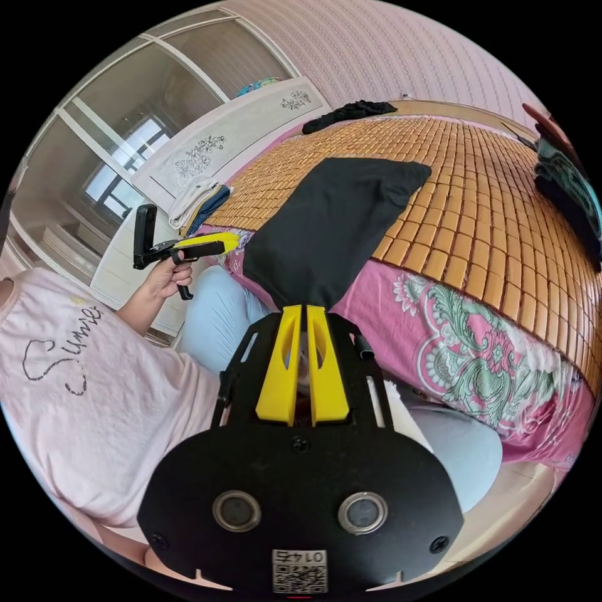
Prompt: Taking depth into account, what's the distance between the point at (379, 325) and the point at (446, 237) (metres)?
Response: 0.163 metres

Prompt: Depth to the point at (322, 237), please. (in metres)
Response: 0.284 metres

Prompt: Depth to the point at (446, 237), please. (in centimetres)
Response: 18.9 centimetres

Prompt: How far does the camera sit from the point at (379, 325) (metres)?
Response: 0.216 metres

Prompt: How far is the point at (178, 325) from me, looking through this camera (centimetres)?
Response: 147.6 centimetres

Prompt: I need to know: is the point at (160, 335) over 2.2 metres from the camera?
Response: no

